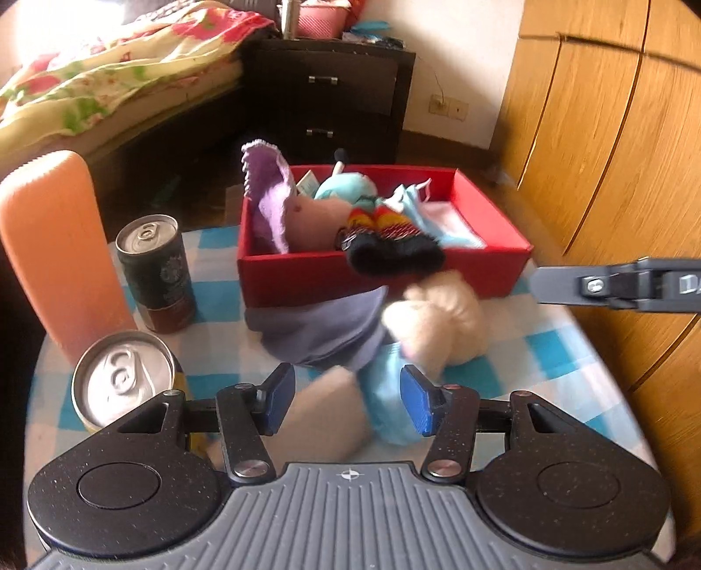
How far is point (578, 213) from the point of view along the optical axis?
638 mm

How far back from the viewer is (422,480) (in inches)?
2.21

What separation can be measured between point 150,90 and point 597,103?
3.212ft

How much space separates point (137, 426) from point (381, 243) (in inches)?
7.59

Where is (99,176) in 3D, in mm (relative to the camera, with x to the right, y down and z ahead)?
(-425, -201, 407)

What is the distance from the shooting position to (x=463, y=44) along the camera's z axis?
3.179ft

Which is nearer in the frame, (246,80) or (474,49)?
(246,80)

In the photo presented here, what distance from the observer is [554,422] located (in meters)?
0.075

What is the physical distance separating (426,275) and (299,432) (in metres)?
0.161

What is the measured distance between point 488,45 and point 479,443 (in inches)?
55.68

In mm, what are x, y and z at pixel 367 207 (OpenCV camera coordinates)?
(14, -71, 258)

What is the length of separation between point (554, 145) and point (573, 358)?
75.7 centimetres

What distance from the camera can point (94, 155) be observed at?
1.247 feet

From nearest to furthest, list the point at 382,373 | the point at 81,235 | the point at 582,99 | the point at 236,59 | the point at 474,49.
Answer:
the point at 81,235, the point at 382,373, the point at 582,99, the point at 236,59, the point at 474,49

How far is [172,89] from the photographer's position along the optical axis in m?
0.523

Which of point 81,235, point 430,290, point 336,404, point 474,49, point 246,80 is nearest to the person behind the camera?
point 81,235

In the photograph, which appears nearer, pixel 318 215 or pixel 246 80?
pixel 318 215

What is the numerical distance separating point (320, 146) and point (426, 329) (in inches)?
37.47

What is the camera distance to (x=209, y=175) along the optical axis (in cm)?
100.6

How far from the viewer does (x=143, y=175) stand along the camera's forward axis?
21.32 inches

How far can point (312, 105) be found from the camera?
903 millimetres

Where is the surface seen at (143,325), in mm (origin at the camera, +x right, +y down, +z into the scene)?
(-184, 27, 249)

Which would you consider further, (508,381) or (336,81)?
(336,81)
